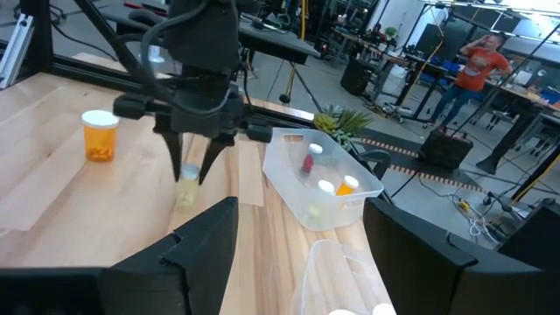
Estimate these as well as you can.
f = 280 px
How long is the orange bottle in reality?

7.6 centimeters

